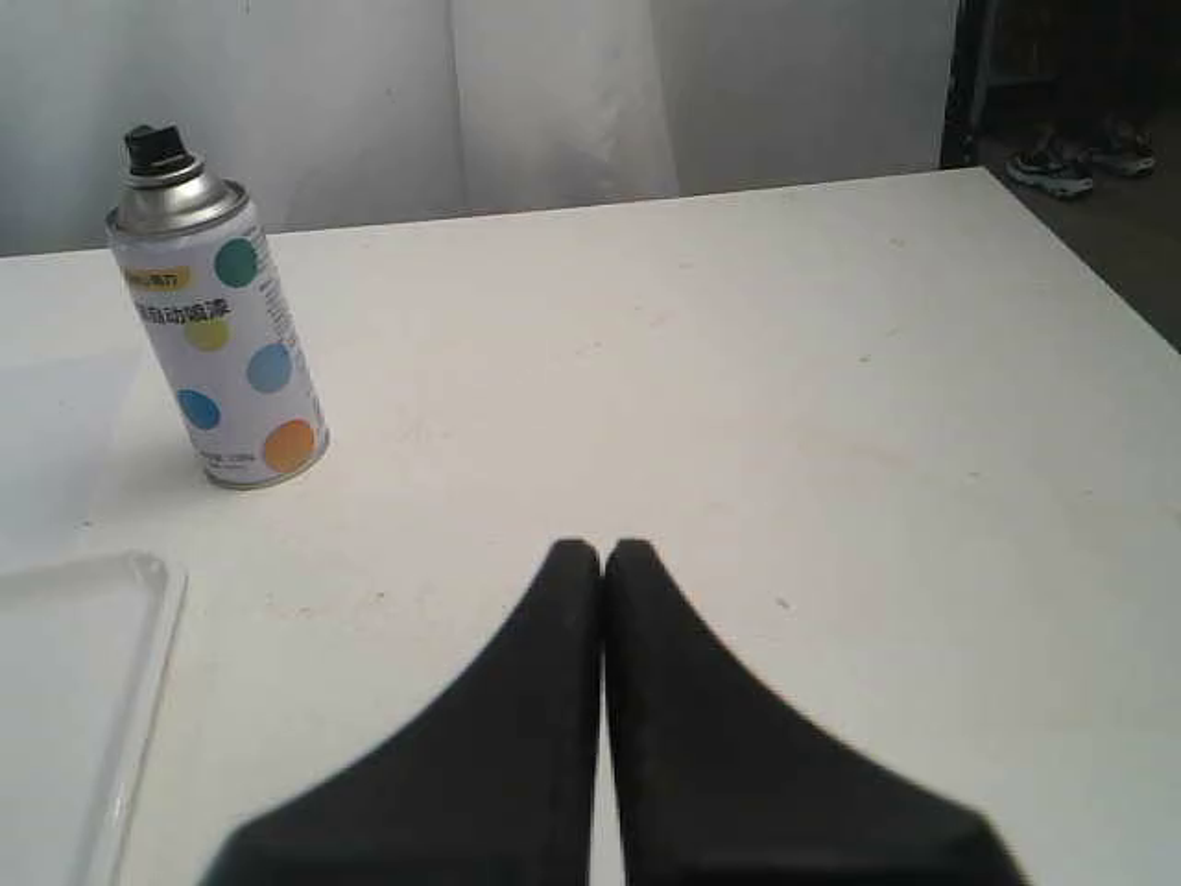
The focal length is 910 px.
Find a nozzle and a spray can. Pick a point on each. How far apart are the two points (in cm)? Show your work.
Nozzle: at (154, 146), depth ≈ 37.1 cm
Spray can: at (222, 351), depth ≈ 40.0 cm
Offset in the image plane ≈ 8.3 cm
Depth offset = 40.0 - 37.1 = 2.9 cm
Distance = √(offset in the image plane² + depth offset²) = √(8.3² + 2.9²) = 8.8 cm
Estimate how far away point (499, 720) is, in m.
0.080
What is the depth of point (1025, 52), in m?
2.426
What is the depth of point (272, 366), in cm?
42.2
